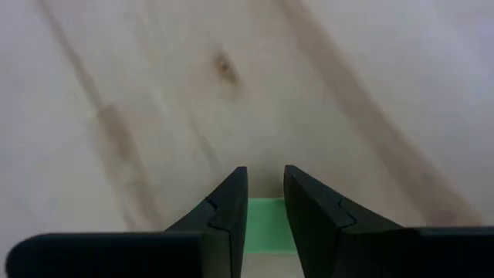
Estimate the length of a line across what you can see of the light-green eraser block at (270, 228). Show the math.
Physical span ≈ 2.2 cm
Endpoints: (270, 198), (270, 252)
Apparent span = 252 − 198 = 54 px
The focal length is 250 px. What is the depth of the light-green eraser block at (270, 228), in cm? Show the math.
Distance from the camera = focal length × physical span ÷ apparent span = 250 × 2.2 ÷ 54 = 10.2 cm
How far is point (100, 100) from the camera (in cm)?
11.8
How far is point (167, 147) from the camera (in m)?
0.110
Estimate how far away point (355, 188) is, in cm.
9.3
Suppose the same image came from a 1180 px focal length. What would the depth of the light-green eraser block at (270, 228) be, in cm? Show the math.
Distance from the camera = focal length × physical span ÷ apparent span = 1180 × 2.2 ÷ 54 = 48.1 cm
